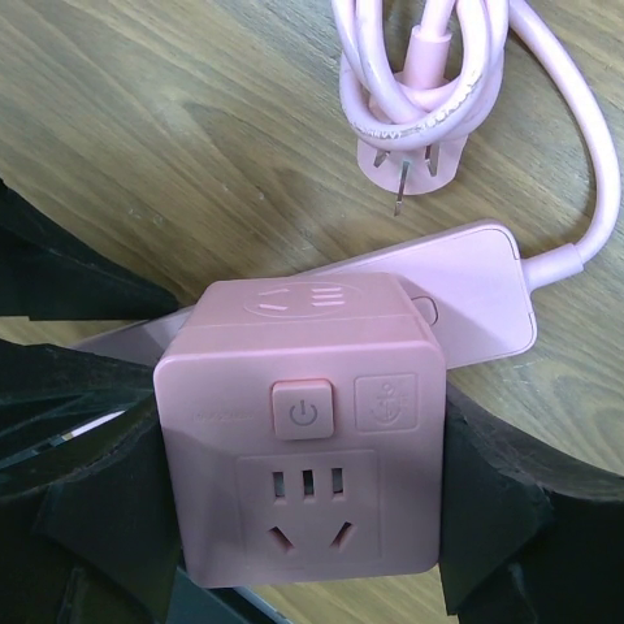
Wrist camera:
Jaw opening for the pale pink cube-shaped socket block at (x=302, y=384)? In inches, please.
=> 2.3 inches.
